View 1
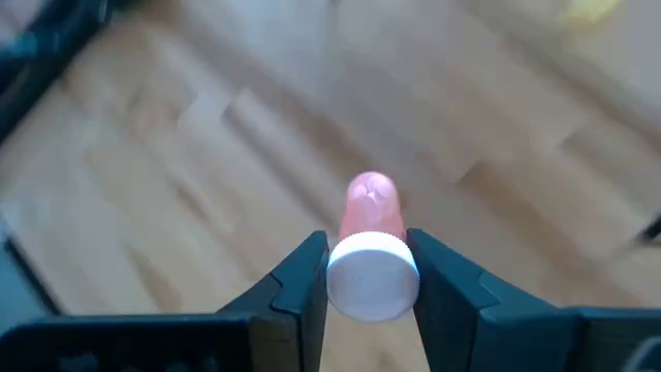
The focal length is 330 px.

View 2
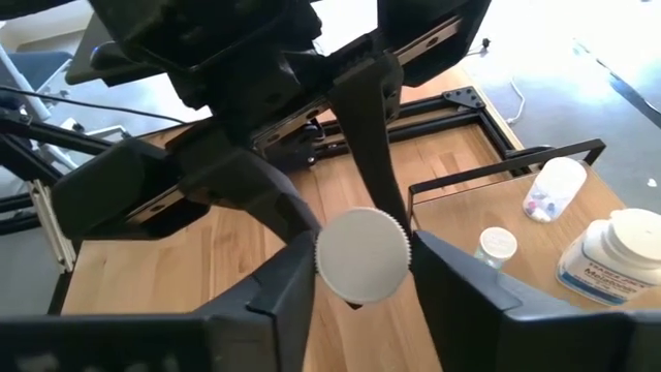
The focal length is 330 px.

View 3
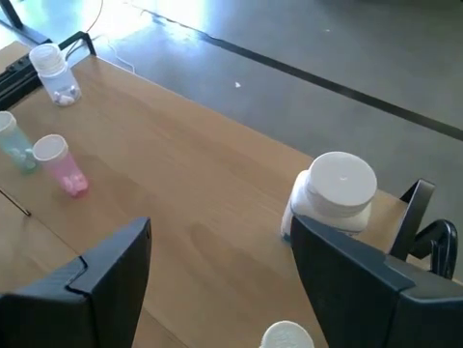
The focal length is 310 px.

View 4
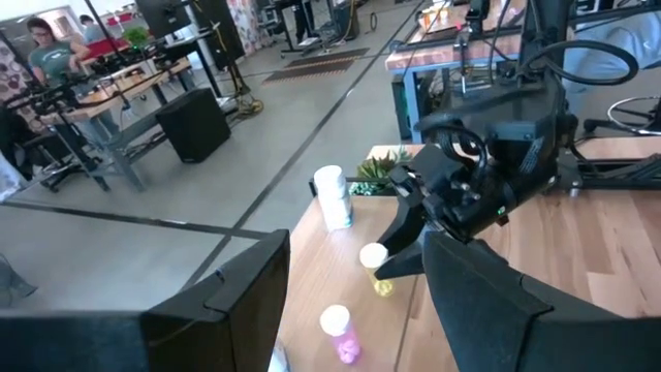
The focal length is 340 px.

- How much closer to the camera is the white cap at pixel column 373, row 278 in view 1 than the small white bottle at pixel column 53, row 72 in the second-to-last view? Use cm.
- 23.8 cm
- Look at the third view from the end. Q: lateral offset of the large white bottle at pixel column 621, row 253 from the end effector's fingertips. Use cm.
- right: 18.0 cm
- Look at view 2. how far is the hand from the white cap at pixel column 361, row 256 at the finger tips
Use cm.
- 1.1 cm
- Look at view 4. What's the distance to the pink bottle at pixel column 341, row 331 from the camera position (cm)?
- 29.3 cm
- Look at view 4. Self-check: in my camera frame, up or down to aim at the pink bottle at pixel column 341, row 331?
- down
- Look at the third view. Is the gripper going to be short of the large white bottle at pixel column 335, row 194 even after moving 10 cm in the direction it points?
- no
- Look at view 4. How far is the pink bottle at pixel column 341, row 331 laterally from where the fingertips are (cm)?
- left: 0.3 cm
